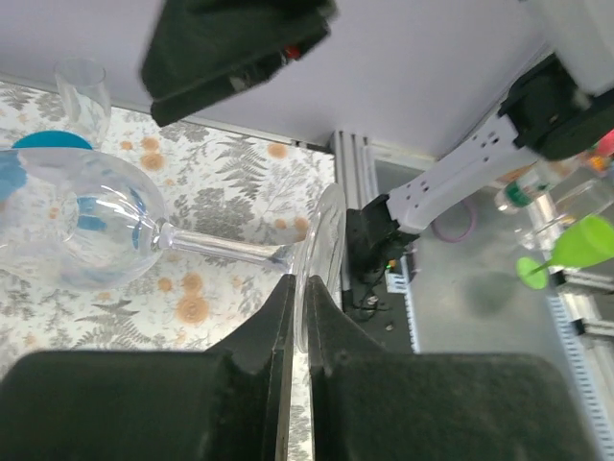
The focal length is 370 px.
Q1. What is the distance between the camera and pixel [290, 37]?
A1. 0.152 m

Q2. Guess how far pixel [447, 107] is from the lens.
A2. 0.795 m

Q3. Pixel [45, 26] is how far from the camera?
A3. 0.627 m

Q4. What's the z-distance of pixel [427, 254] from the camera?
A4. 0.745 m

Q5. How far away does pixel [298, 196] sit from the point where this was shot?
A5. 0.720 m

